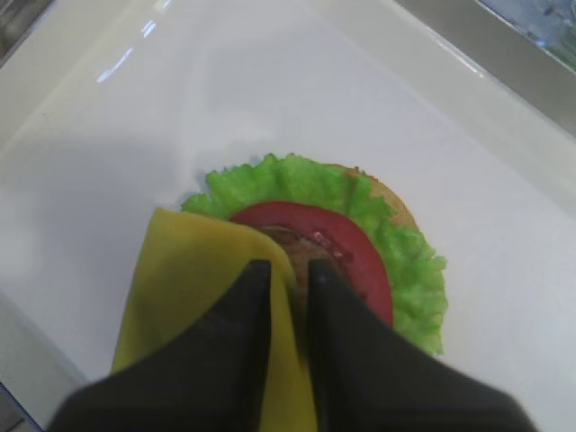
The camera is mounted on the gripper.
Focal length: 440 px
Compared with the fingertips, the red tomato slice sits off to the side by 25 millimetres right.
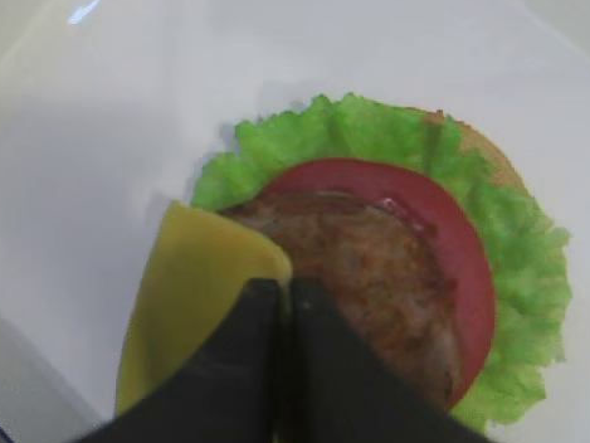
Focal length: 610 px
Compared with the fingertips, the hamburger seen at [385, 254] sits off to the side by 27 millimetres right.
